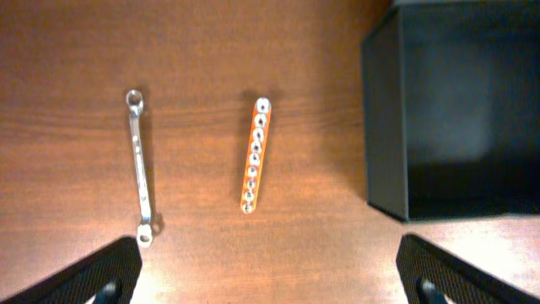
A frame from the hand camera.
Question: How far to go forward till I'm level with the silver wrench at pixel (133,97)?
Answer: ~22.3 cm

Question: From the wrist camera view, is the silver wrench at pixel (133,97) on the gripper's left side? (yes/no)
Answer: Yes

